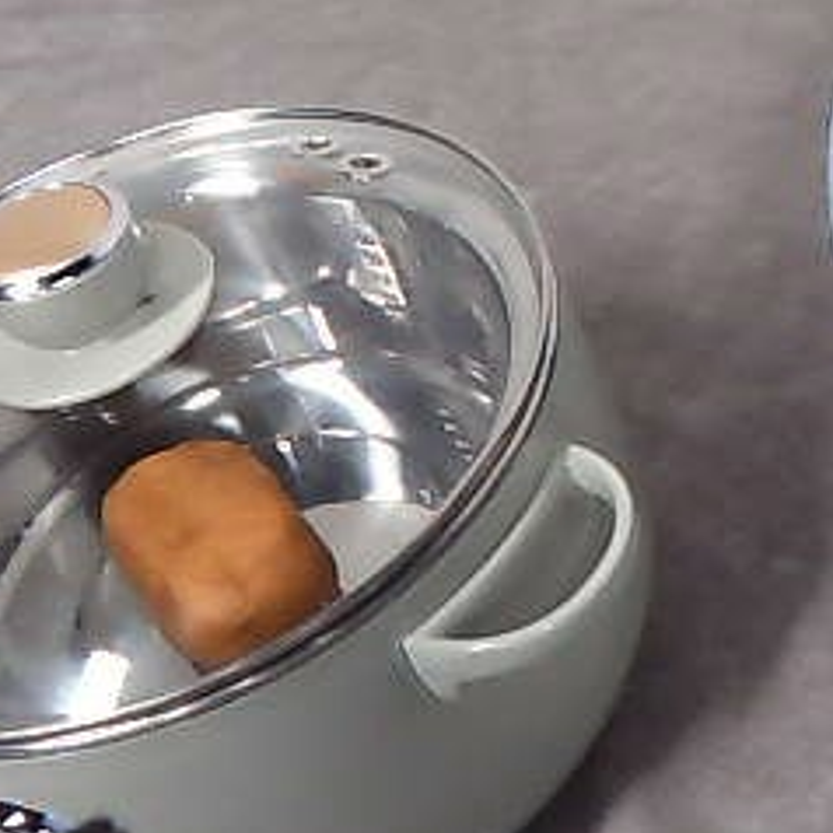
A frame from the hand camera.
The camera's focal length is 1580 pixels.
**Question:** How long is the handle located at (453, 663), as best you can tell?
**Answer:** 2.8 in

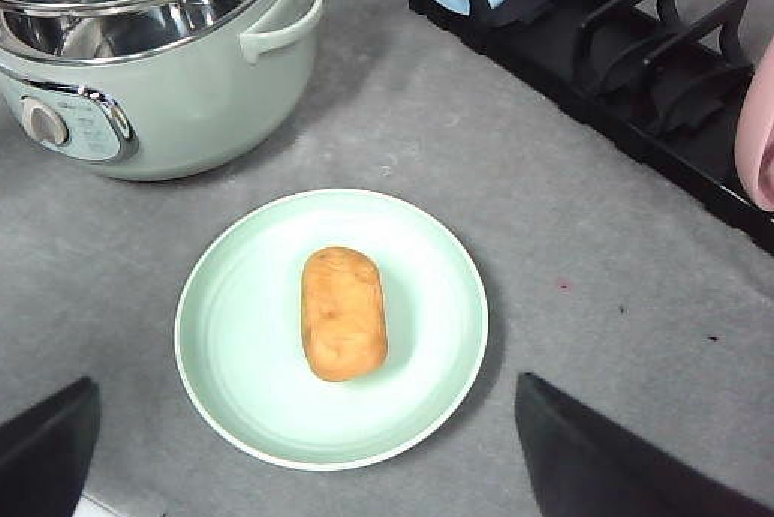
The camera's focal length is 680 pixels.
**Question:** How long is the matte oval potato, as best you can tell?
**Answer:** 3.4 in

